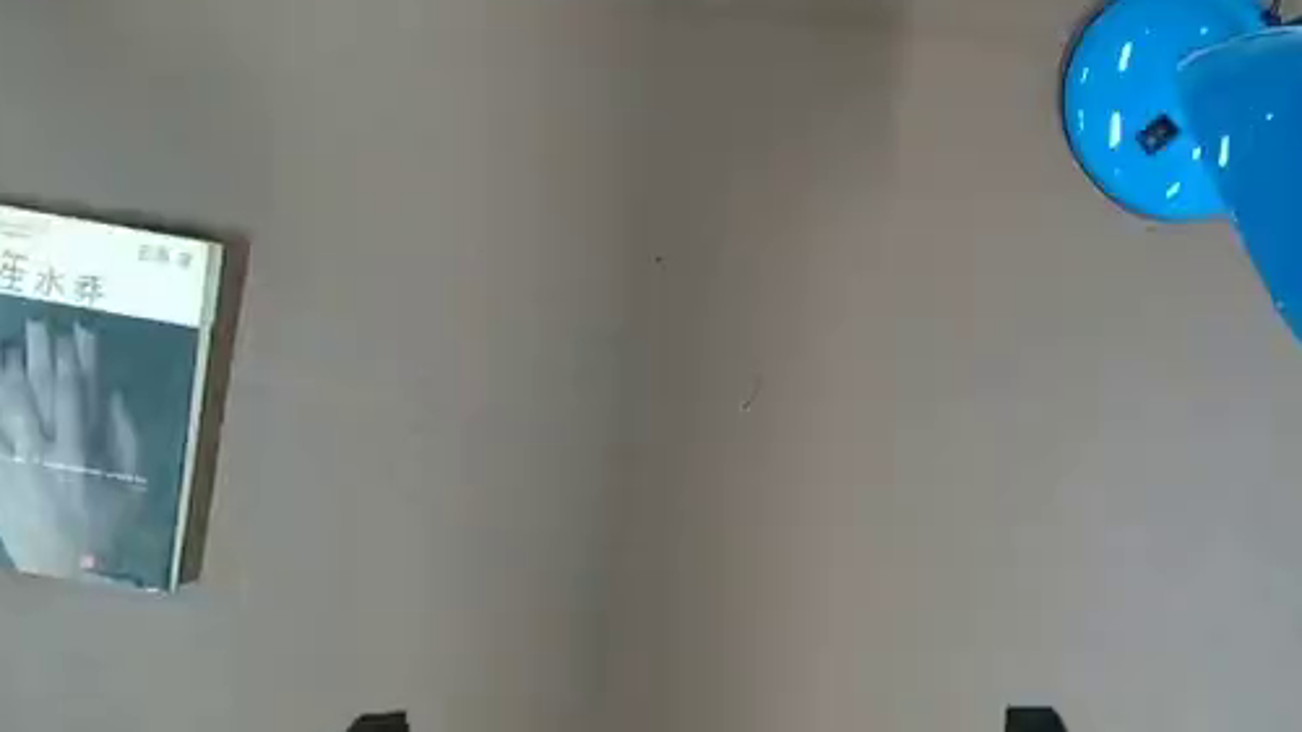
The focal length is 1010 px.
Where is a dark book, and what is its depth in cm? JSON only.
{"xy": [79, 384], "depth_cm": 58.0}
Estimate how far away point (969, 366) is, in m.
0.601
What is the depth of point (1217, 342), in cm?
60.2
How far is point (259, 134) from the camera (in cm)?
58.6
